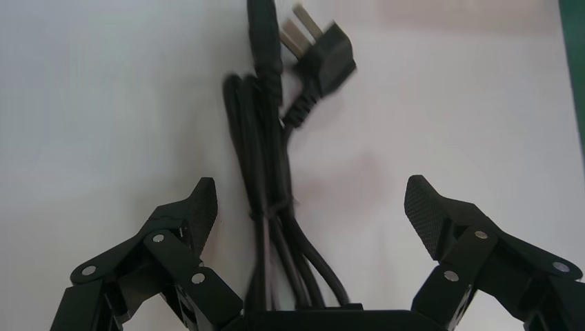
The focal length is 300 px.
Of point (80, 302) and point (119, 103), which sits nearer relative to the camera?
point (80, 302)

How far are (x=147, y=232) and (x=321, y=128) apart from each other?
10.8 centimetres

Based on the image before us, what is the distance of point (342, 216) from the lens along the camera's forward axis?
176 millimetres

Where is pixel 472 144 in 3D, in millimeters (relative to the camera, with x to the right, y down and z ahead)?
(129, -18, 218)

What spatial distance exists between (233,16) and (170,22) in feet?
0.11

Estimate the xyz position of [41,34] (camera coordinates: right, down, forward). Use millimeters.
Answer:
(-116, -62, 137)

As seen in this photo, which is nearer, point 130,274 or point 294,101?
point 130,274

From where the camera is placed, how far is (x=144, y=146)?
0.486ft

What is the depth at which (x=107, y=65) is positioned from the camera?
14.5 centimetres

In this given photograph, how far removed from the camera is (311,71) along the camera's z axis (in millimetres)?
150

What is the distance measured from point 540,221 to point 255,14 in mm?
263

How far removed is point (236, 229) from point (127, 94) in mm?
87

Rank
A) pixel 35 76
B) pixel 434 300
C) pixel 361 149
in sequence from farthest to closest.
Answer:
pixel 361 149 > pixel 35 76 > pixel 434 300

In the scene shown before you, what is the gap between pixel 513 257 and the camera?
93mm

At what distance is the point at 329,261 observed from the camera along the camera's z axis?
0.17 meters

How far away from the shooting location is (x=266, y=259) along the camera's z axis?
0.479ft

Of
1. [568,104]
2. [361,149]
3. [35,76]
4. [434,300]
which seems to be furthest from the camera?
[568,104]

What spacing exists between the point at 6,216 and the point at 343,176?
16.1cm

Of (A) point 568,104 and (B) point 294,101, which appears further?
(A) point 568,104

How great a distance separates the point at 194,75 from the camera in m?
0.16

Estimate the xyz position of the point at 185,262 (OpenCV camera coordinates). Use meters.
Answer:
(-0.031, 0.027, 0.086)

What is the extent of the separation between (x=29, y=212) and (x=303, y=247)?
0.408 ft

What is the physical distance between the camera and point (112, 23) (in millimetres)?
147
